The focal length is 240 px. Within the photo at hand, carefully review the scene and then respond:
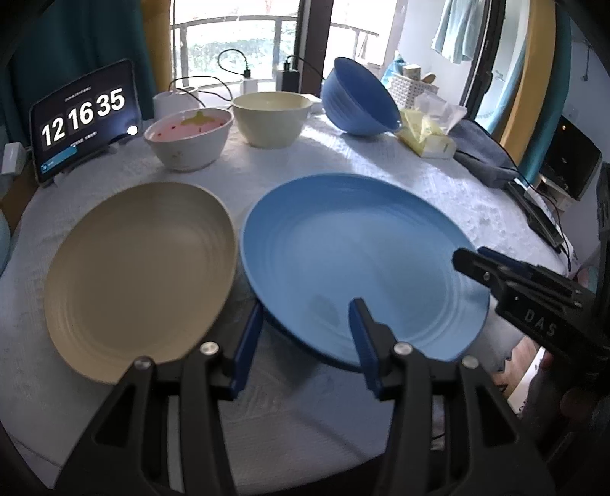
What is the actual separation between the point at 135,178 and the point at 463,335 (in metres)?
0.384

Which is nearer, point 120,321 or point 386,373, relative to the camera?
point 386,373

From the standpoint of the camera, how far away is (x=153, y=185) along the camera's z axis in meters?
0.199

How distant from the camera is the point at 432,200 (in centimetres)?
27.0

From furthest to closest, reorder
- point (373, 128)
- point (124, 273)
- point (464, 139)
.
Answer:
1. point (464, 139)
2. point (373, 128)
3. point (124, 273)

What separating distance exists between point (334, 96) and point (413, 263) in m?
0.269

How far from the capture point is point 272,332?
15.0 centimetres

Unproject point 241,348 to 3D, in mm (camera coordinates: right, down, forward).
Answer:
(-23, 37, 78)

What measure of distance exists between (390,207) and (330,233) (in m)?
0.073

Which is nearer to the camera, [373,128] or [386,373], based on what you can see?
[386,373]

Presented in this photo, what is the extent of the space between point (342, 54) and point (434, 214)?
2.282 m

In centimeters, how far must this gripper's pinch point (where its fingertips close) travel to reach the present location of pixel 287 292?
2.0

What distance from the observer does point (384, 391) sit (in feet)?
0.211

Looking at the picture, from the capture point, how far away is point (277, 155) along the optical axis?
0.987ft

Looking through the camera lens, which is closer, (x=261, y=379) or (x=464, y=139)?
(x=261, y=379)

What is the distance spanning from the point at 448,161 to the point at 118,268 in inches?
20.44

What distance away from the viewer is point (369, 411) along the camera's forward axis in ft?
0.390

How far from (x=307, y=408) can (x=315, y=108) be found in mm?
498

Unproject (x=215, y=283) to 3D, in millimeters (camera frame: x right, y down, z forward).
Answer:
(-62, 26, 155)

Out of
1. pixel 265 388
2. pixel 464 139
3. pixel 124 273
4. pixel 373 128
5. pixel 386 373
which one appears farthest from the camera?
pixel 464 139

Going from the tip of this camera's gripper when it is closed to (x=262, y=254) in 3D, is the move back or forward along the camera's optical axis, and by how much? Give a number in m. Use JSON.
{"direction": "forward", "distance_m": 0.026}

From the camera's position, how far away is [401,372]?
6.7cm

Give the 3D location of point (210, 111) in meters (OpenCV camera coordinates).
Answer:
(-0.135, -0.197, 0.280)

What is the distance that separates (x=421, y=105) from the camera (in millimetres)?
359

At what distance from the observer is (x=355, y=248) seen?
0.189 metres

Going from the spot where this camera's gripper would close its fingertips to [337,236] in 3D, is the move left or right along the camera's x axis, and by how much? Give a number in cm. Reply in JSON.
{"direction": "right", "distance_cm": 2.9}

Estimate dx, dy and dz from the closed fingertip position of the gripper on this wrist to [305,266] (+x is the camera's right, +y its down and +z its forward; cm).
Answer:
(0.2, -2.0, 3.7)
